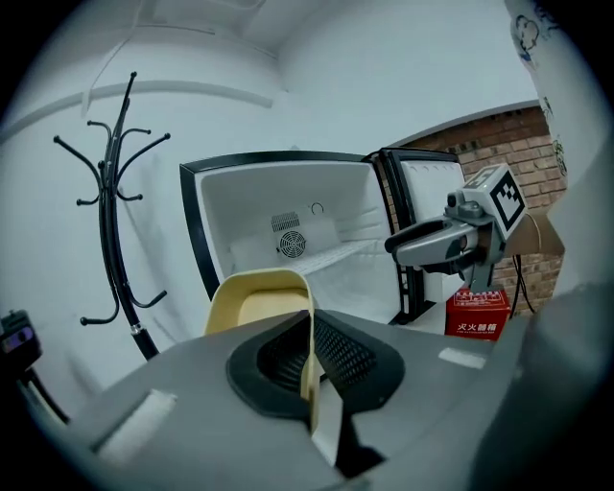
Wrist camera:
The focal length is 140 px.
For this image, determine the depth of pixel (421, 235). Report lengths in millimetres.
192 mm
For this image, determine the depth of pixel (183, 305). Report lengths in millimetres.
432 mm
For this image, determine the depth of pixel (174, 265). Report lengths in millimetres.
432 mm
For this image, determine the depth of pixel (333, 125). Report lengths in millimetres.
769 mm
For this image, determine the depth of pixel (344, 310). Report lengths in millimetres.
450 mm
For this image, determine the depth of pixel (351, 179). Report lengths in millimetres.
363 mm
